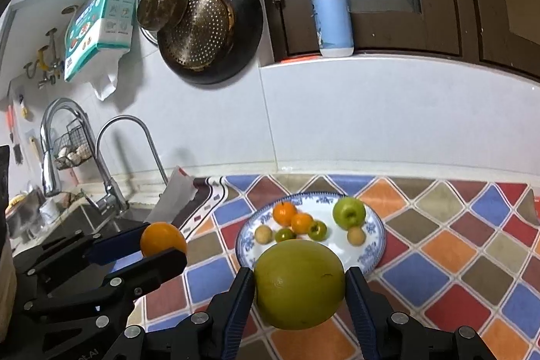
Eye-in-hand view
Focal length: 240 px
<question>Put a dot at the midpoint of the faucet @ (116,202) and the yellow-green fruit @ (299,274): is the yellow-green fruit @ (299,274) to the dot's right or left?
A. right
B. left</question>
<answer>A</answer>
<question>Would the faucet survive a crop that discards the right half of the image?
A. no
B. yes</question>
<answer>B</answer>
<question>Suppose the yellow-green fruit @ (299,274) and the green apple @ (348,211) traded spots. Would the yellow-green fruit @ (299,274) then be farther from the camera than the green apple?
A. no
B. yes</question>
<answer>B</answer>
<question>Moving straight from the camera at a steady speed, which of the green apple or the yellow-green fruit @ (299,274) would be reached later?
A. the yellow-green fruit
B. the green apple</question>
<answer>B</answer>
